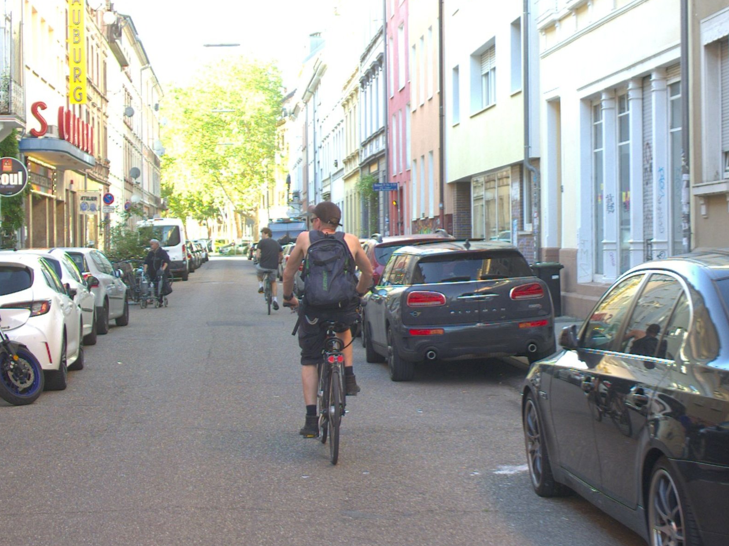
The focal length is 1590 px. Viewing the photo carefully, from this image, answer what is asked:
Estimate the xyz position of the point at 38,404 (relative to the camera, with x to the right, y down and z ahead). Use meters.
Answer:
(-3.06, 1.23, 14.93)

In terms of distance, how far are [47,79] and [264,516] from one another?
137ft

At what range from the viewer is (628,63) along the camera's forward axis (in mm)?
23647

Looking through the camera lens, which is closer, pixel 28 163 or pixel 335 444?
pixel 335 444

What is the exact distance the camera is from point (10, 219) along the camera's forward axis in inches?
1626

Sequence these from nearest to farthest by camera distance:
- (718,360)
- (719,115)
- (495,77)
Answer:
(718,360), (719,115), (495,77)

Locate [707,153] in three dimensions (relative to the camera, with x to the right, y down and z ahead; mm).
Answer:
(4283, -1478, 19735)

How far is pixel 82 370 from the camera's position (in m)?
18.6

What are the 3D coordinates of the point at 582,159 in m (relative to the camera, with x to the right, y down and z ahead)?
(3.73, -1.92, 27.01)

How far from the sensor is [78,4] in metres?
57.3

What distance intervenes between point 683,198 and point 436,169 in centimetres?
2457

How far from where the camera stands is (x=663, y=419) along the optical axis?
687cm

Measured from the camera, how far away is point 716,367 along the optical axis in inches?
253

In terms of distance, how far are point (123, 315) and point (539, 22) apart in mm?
9358

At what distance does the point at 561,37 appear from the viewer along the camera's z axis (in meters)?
28.5

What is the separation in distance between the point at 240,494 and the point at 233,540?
1.30m

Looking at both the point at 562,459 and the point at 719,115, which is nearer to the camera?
the point at 562,459

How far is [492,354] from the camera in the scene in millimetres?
16697

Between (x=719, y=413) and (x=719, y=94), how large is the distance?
13.4 meters

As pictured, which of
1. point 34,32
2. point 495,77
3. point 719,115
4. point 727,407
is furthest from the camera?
point 34,32

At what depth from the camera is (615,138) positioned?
2617 cm

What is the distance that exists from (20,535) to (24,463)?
9.28 ft

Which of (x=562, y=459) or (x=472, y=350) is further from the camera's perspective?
(x=472, y=350)
